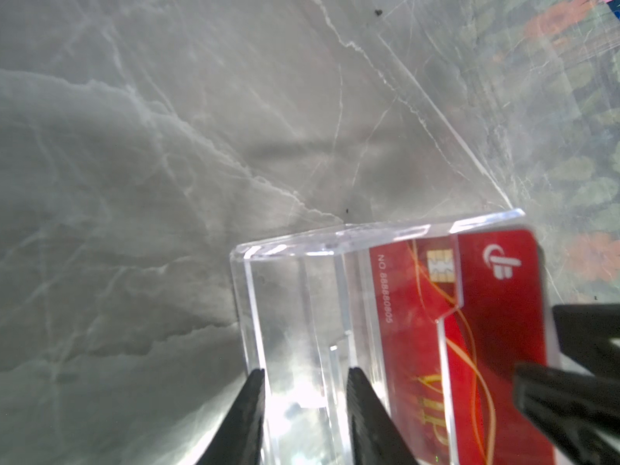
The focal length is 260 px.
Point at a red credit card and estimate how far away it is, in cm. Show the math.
Location: (476, 270)
Edge pixels: (384, 359), (545, 345)
Span in pixels = sqrt((545 - 384)^2 + (359 - 345)^2) = 162 px
Physical span ≈ 5.9 cm
Distance = focal length * physical span / span in pixels = 260 * 5.9 / 162 = 9.5 cm
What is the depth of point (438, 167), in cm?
18.0
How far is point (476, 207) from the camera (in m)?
0.201
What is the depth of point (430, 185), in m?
0.175
